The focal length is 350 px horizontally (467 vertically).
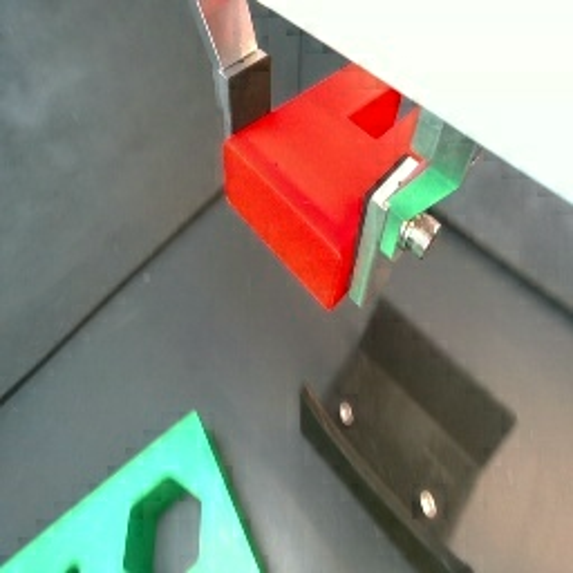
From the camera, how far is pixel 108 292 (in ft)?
1.15

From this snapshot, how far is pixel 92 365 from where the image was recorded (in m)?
0.33

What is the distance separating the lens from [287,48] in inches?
16.97

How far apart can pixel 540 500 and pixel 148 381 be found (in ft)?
1.07

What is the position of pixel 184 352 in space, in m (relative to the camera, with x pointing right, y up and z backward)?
(-0.089, -0.045, -0.328)

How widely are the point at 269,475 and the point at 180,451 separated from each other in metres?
0.08

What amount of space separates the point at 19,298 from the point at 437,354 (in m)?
0.36

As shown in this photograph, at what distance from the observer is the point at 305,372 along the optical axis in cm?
31.4

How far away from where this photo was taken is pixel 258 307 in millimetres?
344

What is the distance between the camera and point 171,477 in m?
0.24

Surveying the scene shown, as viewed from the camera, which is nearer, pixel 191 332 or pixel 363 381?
pixel 363 381

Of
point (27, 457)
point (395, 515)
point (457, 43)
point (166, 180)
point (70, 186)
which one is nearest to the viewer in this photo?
point (457, 43)

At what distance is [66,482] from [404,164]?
1.035ft

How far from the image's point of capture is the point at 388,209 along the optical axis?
10.3cm

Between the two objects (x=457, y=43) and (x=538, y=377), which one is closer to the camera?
(x=457, y=43)

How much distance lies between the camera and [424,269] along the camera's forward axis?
0.35 meters

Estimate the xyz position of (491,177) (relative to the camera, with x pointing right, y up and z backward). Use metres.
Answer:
(0.207, 0.082, -0.340)

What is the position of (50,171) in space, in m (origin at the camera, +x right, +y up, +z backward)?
(-0.211, 0.082, -0.320)

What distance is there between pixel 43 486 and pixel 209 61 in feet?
1.13

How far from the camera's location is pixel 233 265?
1.202 ft

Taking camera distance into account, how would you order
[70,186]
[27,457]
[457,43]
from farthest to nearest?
[70,186] → [27,457] → [457,43]

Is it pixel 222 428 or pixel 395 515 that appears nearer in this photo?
pixel 395 515

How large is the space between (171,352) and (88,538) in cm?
13.2
